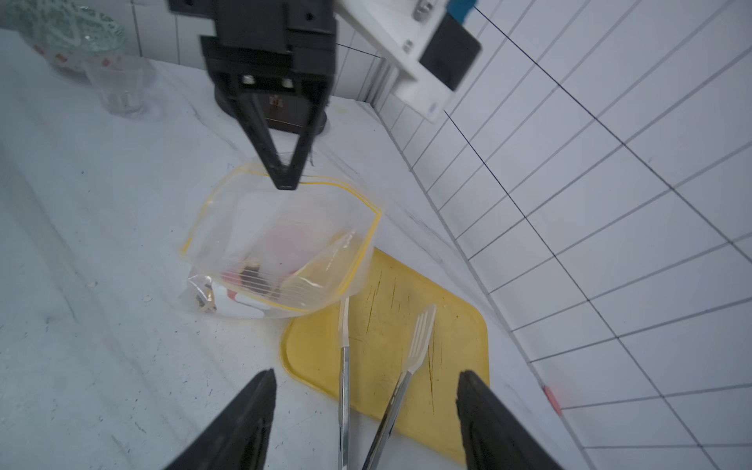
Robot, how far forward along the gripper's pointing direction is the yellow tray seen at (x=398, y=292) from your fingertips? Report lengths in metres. 0.283 m
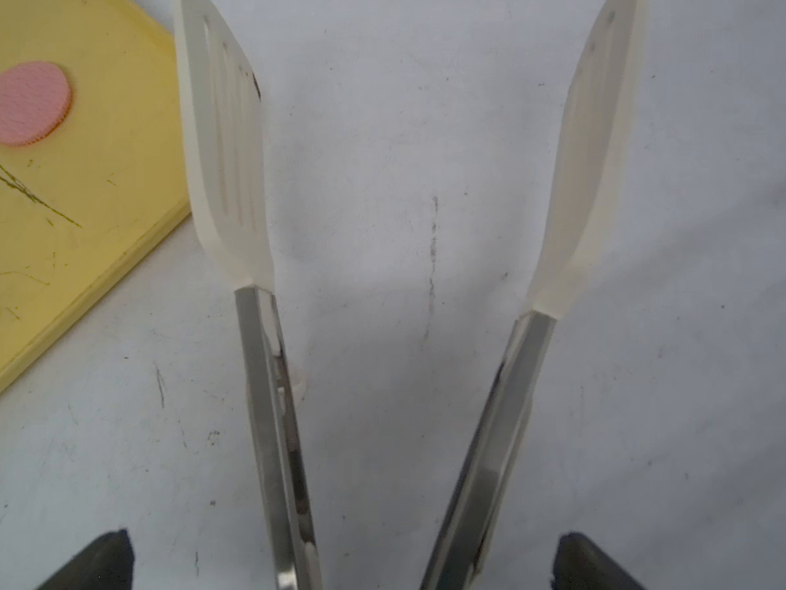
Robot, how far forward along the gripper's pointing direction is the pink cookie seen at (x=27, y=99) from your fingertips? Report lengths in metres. 0.160 m
